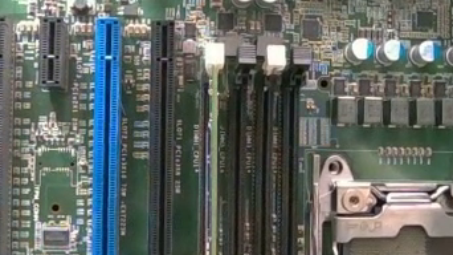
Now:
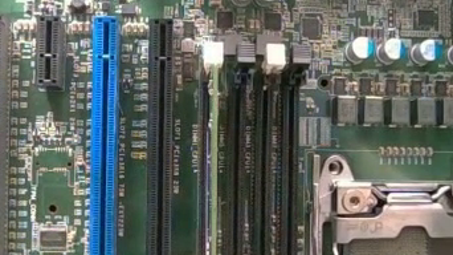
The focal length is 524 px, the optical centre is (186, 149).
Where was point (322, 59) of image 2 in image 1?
[322, 60]
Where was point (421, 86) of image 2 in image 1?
[420, 87]
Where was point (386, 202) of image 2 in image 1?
[385, 202]
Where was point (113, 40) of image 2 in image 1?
[115, 41]
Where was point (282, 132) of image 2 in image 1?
[283, 132]
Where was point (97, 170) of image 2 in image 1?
[99, 170]
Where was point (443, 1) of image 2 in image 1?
[442, 3]
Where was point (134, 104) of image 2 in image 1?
[136, 104]
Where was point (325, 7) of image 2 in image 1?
[325, 8]
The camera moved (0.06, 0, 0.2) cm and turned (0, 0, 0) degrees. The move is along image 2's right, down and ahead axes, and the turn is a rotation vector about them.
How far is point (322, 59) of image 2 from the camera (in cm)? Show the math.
In image 1: (322, 60)
Lens distortion: small
Corrected for the turn = (322, 60) rotated by (0, 0, 0) degrees = (322, 60)
Disparity in y = 60 - 59 = 1 px, too small to triangulate
Depth by eye: about 20.3 cm
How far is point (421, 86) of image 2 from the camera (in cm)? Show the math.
In image 1: (420, 87)
Lens distortion: small
Corrected for the turn = (420, 87) rotated by (0, 0, 0) degrees = (420, 87)
Disparity in x = 420 - 421 = -1 px, too small to triangulate
Depth by eye: about 20.4 cm
